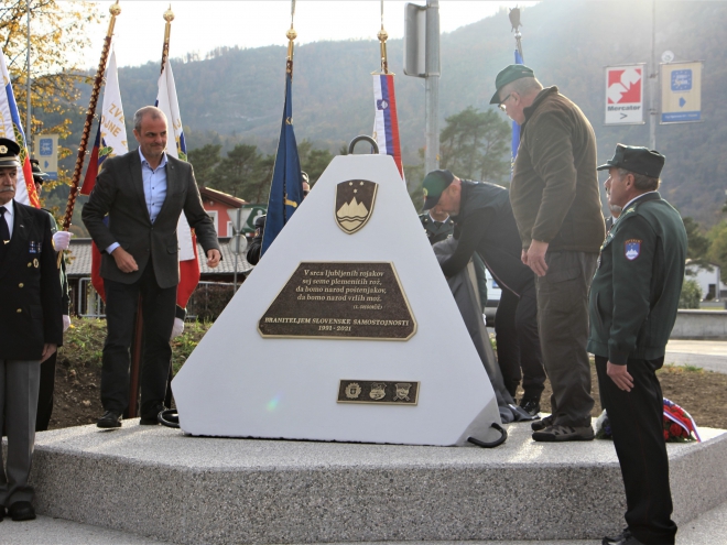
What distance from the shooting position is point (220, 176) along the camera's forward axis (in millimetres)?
50031

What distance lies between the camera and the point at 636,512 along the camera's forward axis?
309cm

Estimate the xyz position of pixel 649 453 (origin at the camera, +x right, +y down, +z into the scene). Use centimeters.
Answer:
(110, 70, 310)

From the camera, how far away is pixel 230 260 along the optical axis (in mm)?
35312

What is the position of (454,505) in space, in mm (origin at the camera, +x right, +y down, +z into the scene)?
(384, 988, 3402)

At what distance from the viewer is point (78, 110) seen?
70.7ft

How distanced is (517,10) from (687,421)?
8.49m

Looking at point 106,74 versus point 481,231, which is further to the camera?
point 106,74

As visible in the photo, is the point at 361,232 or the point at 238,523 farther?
the point at 361,232

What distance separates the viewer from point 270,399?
4.19 meters

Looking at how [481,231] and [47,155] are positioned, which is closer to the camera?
[481,231]

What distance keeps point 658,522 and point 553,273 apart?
1400 millimetres

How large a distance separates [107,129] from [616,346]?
18.0ft

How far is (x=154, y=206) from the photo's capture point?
15.3 feet

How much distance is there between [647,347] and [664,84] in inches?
990

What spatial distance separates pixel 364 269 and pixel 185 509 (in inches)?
64.5

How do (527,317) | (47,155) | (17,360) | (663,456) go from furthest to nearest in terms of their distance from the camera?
1. (47,155)
2. (527,317)
3. (17,360)
4. (663,456)

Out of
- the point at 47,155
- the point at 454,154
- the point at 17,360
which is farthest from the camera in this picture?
the point at 454,154

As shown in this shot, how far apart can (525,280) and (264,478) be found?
2.77 m

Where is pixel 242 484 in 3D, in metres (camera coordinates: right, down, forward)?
(-0.49, 0.87, 3.28)

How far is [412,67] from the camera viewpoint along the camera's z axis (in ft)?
28.8

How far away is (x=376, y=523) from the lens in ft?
11.1

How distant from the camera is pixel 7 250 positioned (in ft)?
12.7
